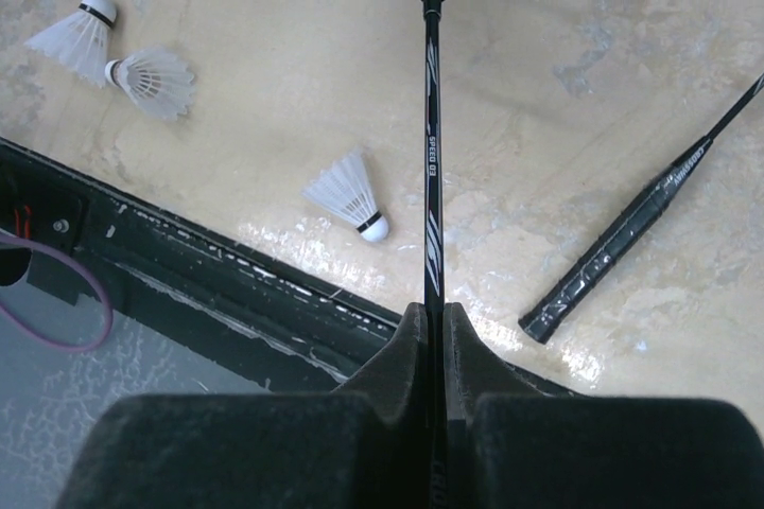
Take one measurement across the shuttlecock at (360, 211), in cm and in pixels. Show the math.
Actual size ~ 7.6 cm
Edges: (328, 168), (381, 239)
Size in pixels = sqrt((381 - 328)**2 + (239 - 168)**2) = 89 px
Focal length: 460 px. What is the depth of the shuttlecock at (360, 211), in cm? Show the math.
Depth = focal length * actual size / size in pixels = 460 * 7.6 / 89 = 39.3 cm
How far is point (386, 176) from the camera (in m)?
0.417
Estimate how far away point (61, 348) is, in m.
0.500
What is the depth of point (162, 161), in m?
0.459
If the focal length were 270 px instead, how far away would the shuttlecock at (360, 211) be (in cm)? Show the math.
Depth = focal length * actual size / size in pixels = 270 * 7.6 / 89 = 23.1 cm
